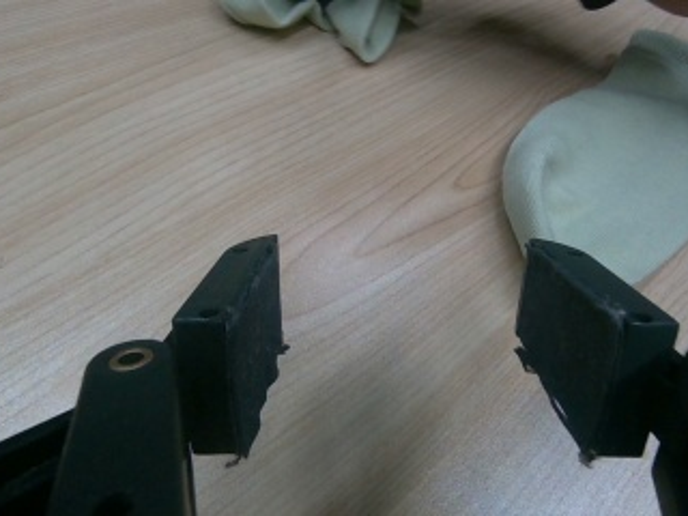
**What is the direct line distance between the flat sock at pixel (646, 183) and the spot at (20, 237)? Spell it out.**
Twenty-two centimetres.

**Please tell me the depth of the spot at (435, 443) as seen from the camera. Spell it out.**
Twelve centimetres.

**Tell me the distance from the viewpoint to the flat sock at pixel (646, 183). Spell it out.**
Eighteen centimetres.

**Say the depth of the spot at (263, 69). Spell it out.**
Twenty centimetres.

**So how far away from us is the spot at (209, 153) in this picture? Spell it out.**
Seventeen centimetres.

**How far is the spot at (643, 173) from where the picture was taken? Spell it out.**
Nineteen centimetres.

